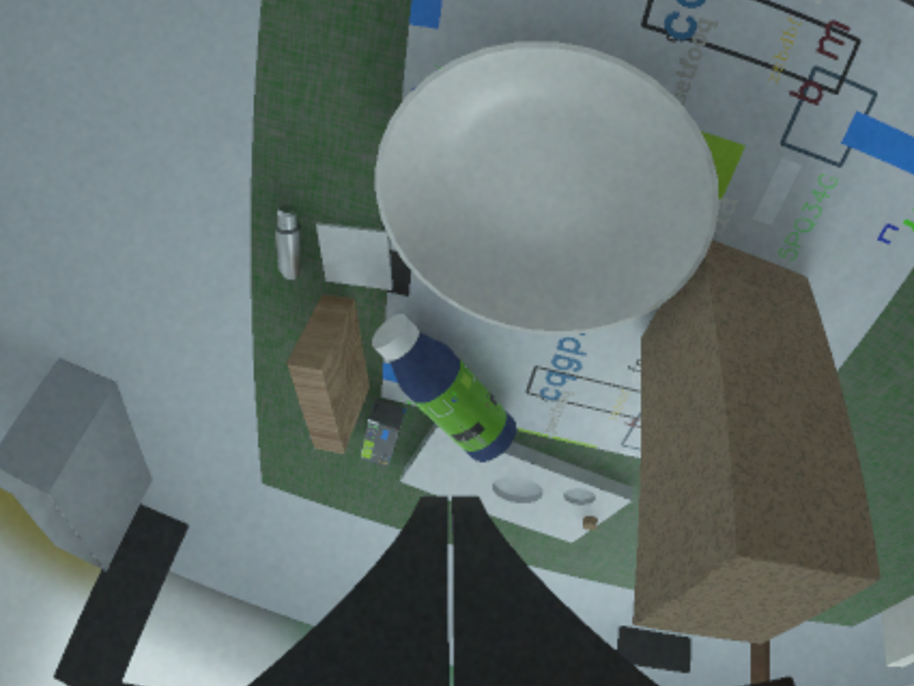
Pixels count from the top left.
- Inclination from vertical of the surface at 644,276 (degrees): 47
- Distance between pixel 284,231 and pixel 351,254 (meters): 0.046
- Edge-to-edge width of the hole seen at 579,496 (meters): 0.029
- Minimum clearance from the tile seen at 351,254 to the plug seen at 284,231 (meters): 0.010
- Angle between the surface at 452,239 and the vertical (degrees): 56
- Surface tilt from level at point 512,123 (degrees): 0
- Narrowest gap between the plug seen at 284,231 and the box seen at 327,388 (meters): 0.024
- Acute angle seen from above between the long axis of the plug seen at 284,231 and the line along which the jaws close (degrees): 83
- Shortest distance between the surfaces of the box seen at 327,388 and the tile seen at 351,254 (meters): 0.014
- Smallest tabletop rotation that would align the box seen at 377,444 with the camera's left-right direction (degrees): 76
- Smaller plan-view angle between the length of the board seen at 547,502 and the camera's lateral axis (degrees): 21
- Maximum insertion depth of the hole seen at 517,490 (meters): 0.007
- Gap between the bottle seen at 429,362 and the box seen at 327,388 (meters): 0.019
